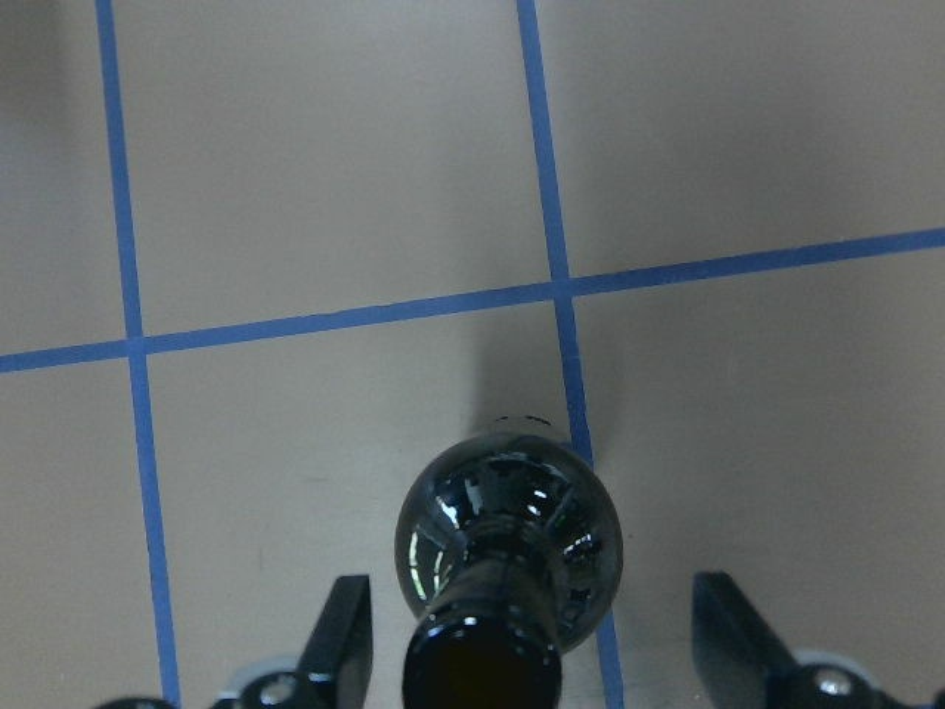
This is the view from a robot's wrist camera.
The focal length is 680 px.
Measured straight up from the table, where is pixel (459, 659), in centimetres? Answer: 23.5 centimetres.
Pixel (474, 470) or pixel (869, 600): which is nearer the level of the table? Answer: Pixel (869, 600).
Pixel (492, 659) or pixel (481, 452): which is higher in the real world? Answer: Pixel (492, 659).
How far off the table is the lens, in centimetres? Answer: 36.6 centimetres.
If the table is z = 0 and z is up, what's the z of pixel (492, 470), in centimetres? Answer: 16.2 centimetres.
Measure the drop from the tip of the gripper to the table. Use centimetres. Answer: 20.4 centimetres.
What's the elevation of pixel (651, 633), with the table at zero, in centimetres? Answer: 0.0 centimetres.
